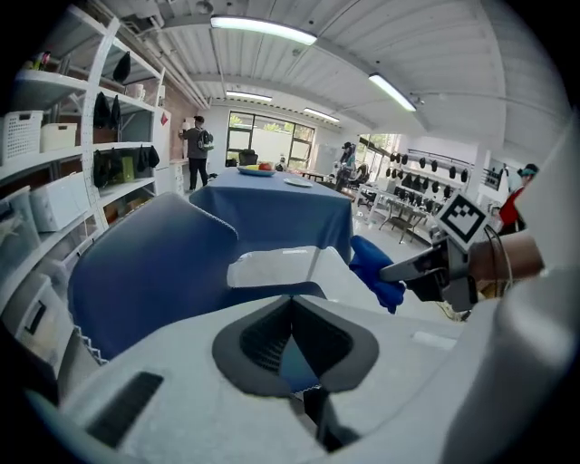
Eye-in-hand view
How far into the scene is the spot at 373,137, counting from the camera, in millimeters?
4184 millimeters
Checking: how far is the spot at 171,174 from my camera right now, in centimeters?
181.9 centimeters
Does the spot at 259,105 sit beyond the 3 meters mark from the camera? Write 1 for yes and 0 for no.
1
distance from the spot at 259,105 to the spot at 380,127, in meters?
4.467 meters
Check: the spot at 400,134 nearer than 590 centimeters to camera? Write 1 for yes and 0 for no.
1
